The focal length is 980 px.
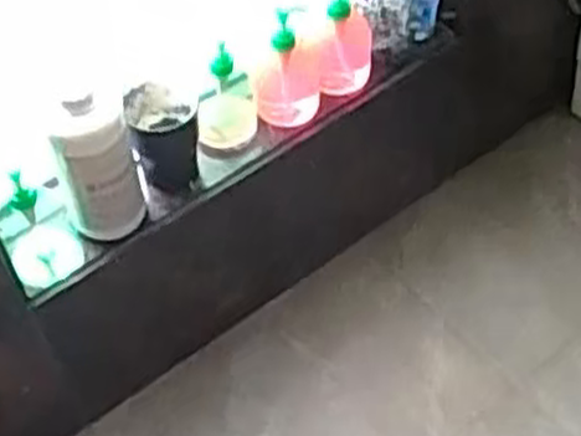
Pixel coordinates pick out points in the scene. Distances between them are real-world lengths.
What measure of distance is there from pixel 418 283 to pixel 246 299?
30.2cm

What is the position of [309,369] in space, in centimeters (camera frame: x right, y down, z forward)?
(2.7, 21.2, 136.8)

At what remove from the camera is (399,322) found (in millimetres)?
1389

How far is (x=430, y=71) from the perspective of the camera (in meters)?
1.297

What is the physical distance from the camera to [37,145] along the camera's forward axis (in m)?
1.024

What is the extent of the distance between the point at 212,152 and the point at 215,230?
0.328 feet

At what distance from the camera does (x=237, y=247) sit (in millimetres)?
1213

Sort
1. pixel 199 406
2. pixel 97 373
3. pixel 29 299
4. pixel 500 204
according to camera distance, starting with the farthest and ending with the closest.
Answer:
pixel 500 204, pixel 199 406, pixel 97 373, pixel 29 299

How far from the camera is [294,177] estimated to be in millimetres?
1228

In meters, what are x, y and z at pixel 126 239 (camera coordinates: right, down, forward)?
(-0.193, 0.025, 1.142)

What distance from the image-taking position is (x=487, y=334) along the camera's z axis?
1359mm

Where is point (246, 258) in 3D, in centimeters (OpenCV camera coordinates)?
(-5.5, 5.1, 121.3)

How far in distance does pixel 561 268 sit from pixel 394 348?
261 mm

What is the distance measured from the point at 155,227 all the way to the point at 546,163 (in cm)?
66.7

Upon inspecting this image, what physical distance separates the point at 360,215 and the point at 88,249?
0.362m

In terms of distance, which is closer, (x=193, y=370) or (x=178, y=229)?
(x=178, y=229)

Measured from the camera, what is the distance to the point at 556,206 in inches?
57.55

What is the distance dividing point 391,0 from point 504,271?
0.429 meters

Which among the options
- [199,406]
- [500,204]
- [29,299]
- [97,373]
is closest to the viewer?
[29,299]

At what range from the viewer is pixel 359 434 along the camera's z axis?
1293 mm

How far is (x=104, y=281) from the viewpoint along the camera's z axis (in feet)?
3.835

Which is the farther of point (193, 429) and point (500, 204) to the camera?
point (500, 204)

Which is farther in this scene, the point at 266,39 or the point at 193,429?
the point at 193,429
